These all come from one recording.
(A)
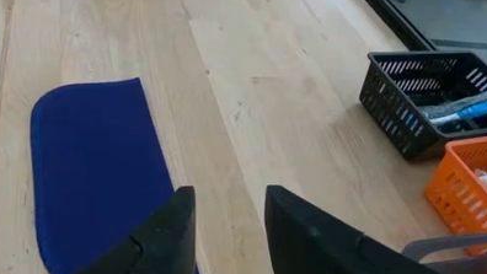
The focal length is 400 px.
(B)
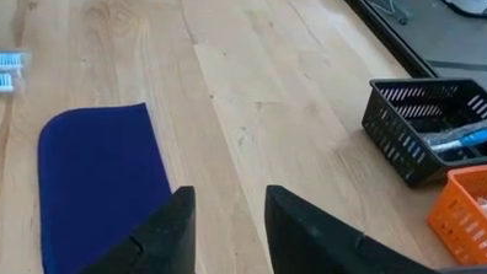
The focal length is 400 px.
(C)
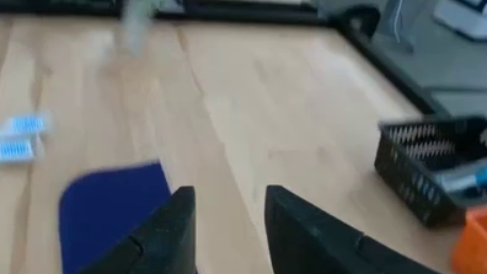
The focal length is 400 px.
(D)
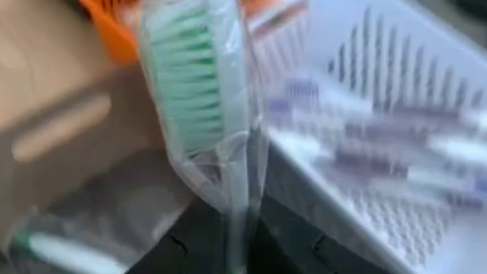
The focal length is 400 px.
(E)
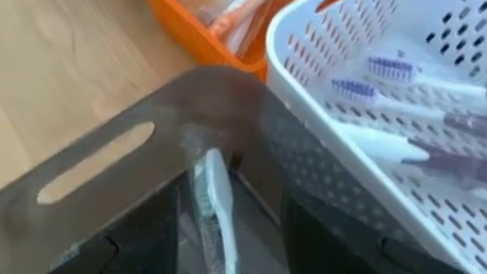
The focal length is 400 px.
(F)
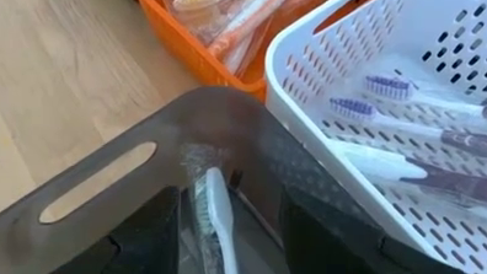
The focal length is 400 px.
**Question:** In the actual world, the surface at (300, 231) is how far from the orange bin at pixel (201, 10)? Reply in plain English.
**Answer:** roughly 0.174 metres

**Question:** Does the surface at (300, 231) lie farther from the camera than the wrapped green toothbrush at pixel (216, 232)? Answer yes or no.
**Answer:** No

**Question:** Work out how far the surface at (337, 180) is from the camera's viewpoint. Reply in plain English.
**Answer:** About 0.162 metres.

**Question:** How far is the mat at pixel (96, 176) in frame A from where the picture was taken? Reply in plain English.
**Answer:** Its depth is about 0.283 metres.

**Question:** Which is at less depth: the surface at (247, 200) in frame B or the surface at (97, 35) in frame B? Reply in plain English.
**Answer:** The surface at (247, 200) in frame B sits closer.

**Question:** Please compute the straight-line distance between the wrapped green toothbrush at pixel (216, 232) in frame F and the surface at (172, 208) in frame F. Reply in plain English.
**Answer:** Looks like 0.107 metres.

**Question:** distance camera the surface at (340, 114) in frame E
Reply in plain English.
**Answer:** Maybe 0.233 metres.

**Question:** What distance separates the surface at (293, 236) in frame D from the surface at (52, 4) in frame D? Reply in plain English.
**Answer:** It's about 0.320 metres.

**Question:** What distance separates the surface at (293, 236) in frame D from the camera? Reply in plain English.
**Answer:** Estimated at 0.076 metres.

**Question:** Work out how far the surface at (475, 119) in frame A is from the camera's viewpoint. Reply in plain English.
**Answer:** The camera is 0.438 metres from the surface at (475, 119) in frame A.

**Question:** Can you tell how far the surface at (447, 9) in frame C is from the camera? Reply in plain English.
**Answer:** Maybe 3.561 metres.

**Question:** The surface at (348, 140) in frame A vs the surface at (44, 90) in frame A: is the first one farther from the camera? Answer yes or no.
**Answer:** Yes

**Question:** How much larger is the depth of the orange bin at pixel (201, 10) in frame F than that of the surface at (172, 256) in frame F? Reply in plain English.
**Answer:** by 0.147 metres

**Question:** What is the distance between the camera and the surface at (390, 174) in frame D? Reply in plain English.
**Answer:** 0.271 metres, roughly.

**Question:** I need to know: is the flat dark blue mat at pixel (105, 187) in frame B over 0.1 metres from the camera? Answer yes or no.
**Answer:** Yes

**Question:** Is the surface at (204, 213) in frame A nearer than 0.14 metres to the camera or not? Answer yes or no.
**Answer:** No

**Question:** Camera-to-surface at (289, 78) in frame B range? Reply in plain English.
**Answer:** Roughly 0.481 metres from the viewpoint.

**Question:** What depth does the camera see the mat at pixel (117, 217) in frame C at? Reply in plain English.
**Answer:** It's roughly 0.324 metres from the lens.

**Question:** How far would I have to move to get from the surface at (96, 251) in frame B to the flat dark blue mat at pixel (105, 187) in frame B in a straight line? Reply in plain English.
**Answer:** ~0.053 metres

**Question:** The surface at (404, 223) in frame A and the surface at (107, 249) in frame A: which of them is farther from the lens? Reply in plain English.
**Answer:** Farther: the surface at (404, 223) in frame A

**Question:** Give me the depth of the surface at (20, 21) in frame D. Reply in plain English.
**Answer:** The depth is 0.298 metres.

